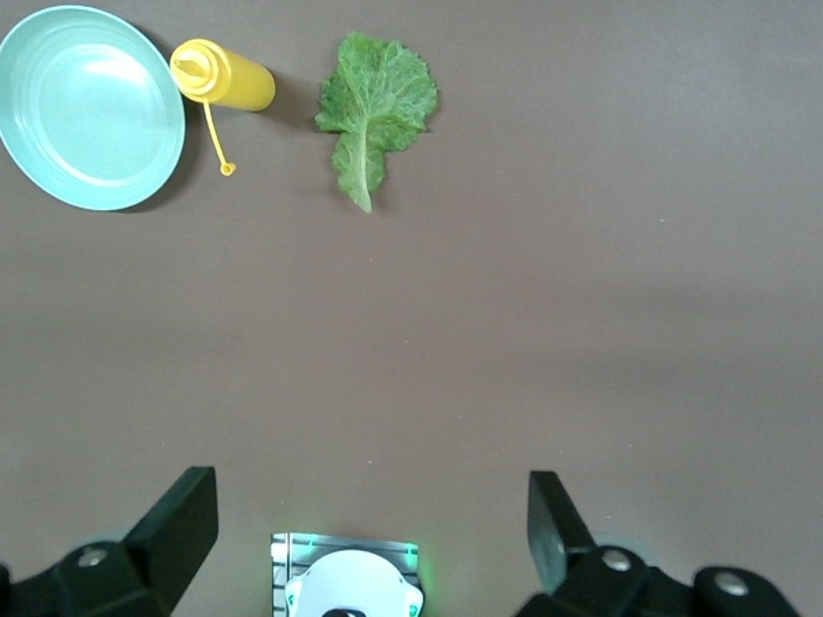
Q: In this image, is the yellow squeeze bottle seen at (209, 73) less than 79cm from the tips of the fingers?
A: yep
